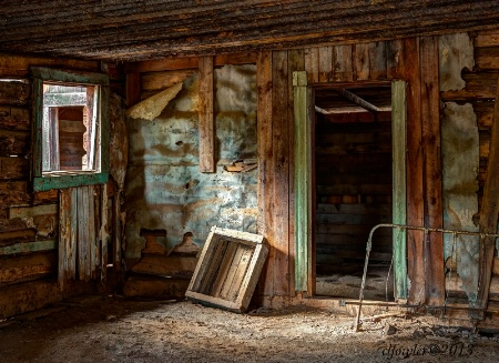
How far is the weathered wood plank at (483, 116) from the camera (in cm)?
540.2
